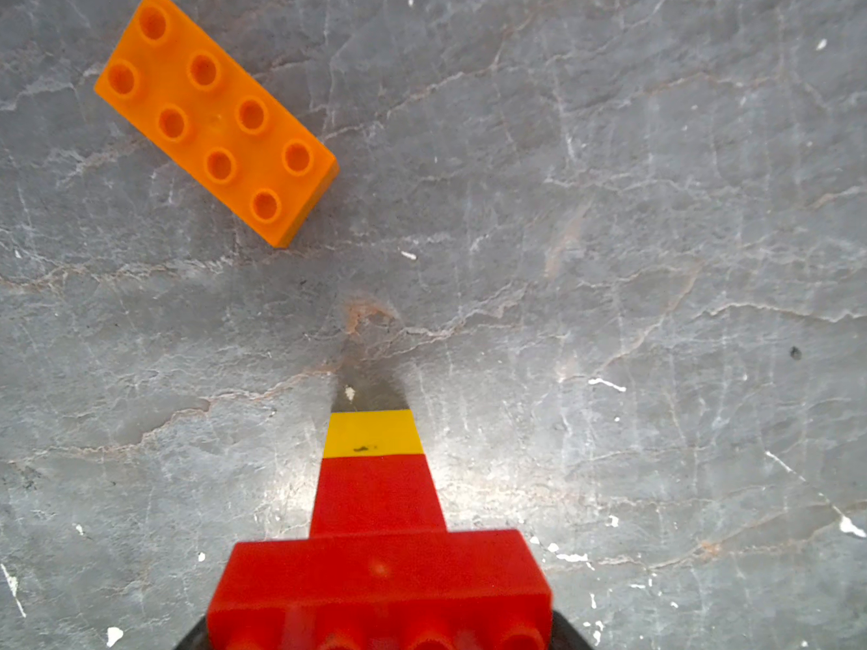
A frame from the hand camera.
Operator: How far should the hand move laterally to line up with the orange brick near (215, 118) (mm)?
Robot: Just about 49 mm left.
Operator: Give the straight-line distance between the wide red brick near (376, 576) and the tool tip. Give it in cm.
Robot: 1.5 cm from the fingertips.
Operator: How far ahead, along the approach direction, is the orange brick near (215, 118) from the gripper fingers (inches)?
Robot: About 3.2 in along the axis.
